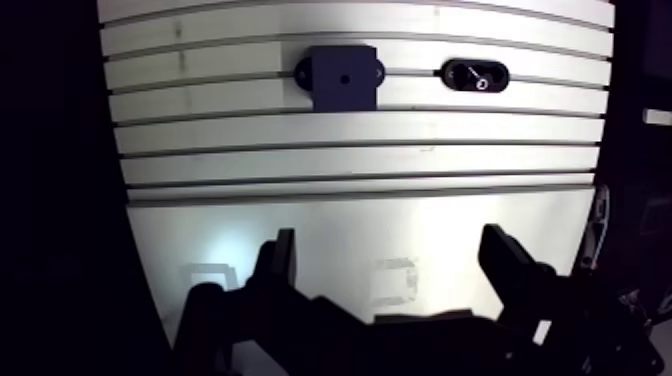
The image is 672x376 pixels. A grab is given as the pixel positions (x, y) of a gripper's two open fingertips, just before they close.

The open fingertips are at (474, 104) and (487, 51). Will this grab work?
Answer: Yes

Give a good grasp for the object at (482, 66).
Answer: [[478, 103], [486, 53]]

